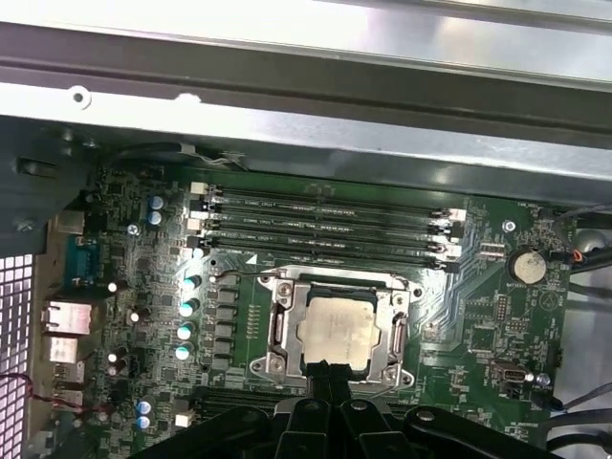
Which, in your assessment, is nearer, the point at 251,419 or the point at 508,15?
the point at 251,419

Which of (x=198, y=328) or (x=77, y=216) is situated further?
(x=198, y=328)

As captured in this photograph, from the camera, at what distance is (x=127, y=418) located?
0.238m

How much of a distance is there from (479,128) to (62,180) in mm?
170

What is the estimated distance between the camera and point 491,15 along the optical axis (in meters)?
0.252

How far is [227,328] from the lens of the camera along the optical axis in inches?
9.04

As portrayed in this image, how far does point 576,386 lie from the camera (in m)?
0.258

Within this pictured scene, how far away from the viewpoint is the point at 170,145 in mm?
178

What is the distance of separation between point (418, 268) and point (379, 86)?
0.566 ft

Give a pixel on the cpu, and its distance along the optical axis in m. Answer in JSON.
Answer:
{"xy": [337, 331], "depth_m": 0.229}

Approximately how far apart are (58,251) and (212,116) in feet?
0.595

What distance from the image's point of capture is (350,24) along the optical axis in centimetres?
25.0

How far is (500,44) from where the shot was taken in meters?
0.252

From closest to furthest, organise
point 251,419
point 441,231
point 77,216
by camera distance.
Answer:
point 251,419
point 77,216
point 441,231

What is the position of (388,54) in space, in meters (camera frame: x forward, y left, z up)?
(0.252, -0.056, 0.120)

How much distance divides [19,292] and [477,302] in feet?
0.845

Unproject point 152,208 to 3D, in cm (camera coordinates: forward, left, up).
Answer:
(22.9, 9.3, 1.5)

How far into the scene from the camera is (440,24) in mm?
252
